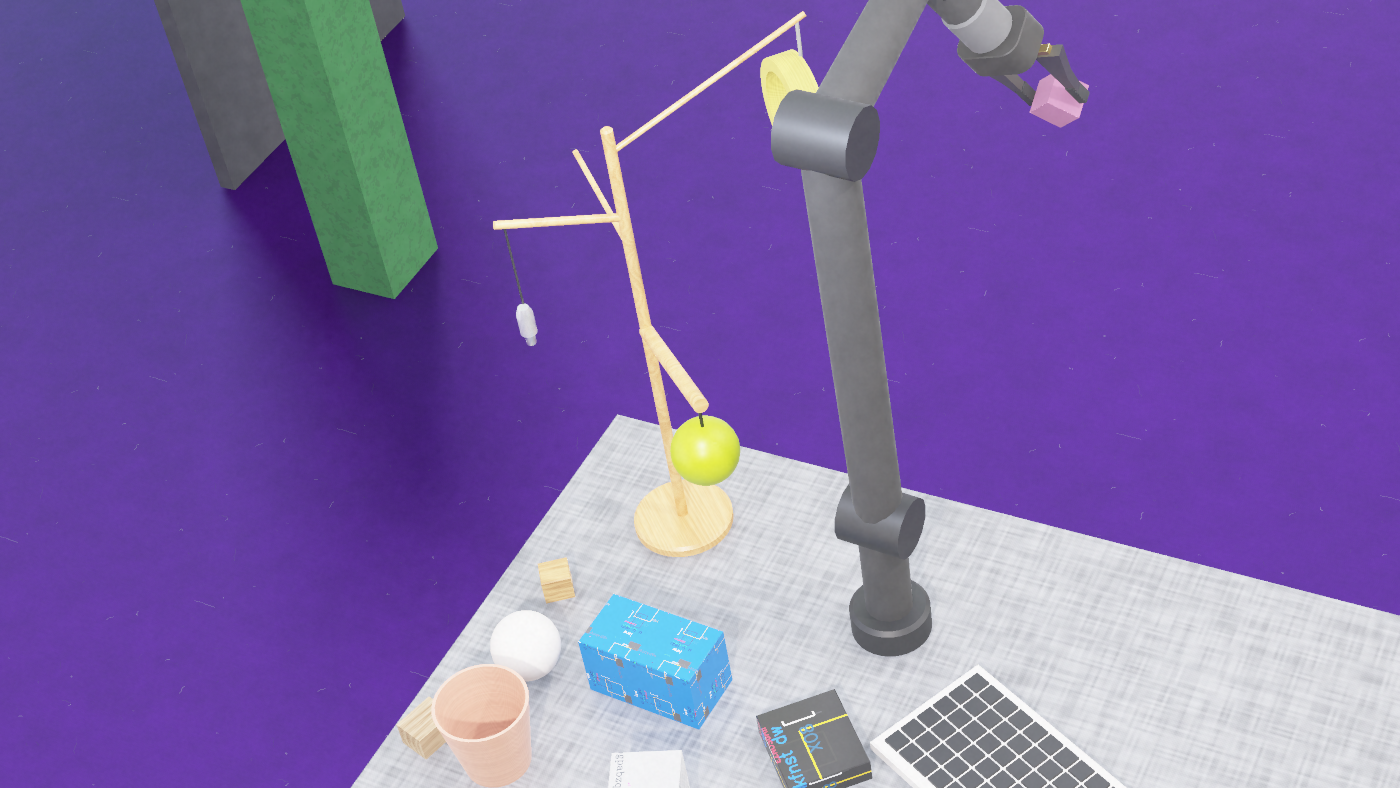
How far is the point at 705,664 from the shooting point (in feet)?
6.30

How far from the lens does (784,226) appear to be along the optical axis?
3.65 metres

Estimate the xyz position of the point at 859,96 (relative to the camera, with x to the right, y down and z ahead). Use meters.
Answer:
(0.121, -0.226, 1.616)

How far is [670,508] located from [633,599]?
0.369 feet

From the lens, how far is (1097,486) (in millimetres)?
3109

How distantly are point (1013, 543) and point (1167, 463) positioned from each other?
113.2cm

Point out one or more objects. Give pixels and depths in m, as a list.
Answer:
- cube (556,580): 2.065 m
- ball (526,644): 1.970 m

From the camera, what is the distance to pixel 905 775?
186.4 centimetres

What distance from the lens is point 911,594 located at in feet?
6.43

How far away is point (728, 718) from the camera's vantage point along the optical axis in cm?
195.0

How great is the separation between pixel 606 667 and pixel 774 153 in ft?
1.90

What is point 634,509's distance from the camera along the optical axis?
216.2 centimetres

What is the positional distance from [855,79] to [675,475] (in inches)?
22.73

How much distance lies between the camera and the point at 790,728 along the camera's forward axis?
190.0cm

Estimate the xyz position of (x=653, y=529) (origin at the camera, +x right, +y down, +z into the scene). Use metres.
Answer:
(-0.046, 0.135, 2.119)

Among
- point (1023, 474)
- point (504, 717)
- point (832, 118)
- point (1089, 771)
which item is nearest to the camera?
point (832, 118)

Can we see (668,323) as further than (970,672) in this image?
Yes

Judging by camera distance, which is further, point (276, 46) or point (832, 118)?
point (276, 46)
